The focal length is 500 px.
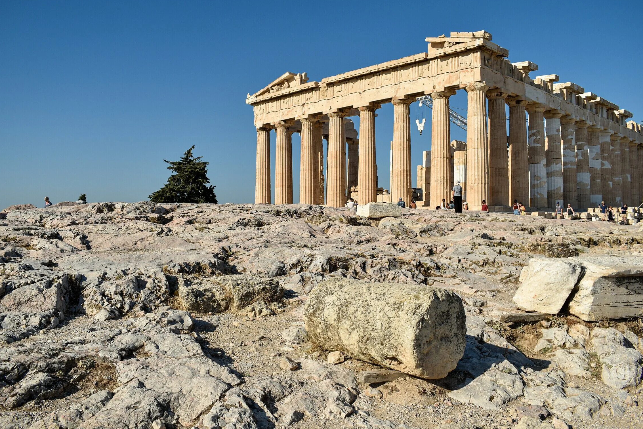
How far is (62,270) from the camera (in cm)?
842

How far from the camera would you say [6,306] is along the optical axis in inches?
281

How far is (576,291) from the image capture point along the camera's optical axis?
8.16 m

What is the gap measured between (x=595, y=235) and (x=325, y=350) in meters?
13.7

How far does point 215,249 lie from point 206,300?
2.56 m

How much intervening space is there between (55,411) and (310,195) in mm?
28574

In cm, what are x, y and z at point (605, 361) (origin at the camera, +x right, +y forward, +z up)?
(402, 705, -207)

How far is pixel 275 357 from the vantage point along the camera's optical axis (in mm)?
6468

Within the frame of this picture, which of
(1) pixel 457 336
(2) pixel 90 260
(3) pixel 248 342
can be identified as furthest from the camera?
(2) pixel 90 260

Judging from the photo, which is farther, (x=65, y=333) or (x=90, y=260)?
(x=90, y=260)

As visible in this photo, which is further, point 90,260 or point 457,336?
point 90,260

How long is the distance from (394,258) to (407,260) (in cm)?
27

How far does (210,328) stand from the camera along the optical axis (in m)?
7.34

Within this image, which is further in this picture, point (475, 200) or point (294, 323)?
point (475, 200)

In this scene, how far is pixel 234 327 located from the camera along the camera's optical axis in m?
7.45

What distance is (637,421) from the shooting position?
18.8 ft

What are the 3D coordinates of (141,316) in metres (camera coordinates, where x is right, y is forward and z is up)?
(-2.64, 7.39, -1.49)

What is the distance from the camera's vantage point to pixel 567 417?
5614 mm

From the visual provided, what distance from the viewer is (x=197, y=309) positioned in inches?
310

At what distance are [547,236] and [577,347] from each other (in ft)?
27.5

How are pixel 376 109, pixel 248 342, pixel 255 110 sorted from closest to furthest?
pixel 248 342 → pixel 376 109 → pixel 255 110

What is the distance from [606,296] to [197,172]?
1554 inches

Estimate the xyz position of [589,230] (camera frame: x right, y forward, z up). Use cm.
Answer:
(977, 1823, -60)
